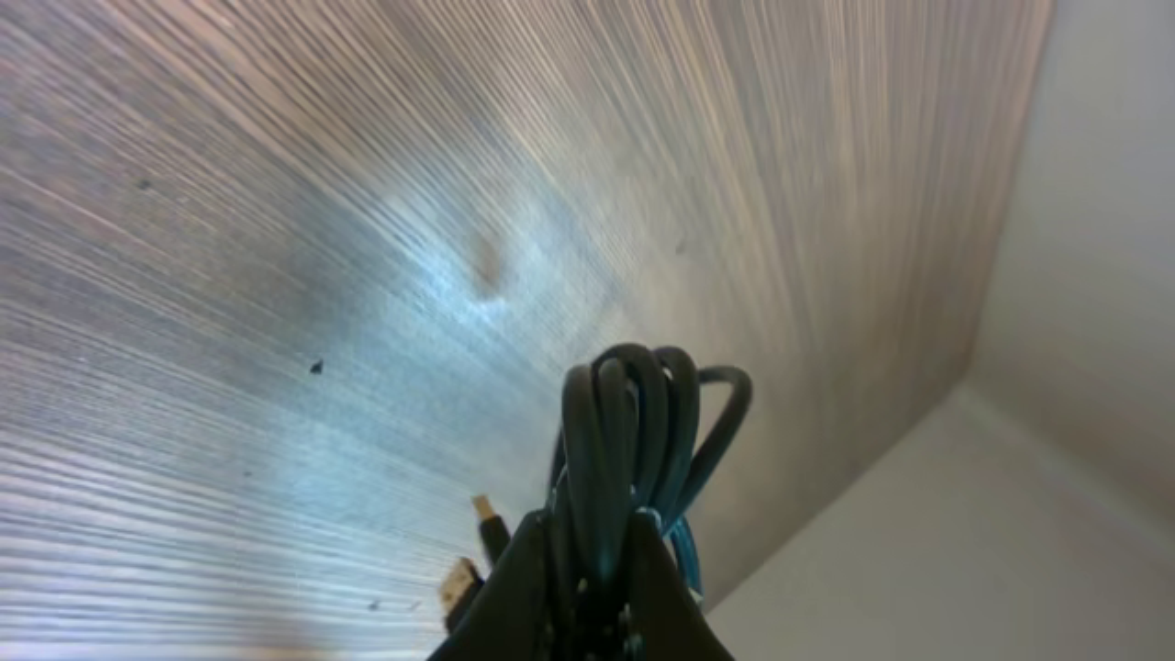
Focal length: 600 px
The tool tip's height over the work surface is 15.2 cm.
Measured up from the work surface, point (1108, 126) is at 4.9 cm.
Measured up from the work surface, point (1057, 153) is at 2.4 cm.
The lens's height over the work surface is 19.1 cm.
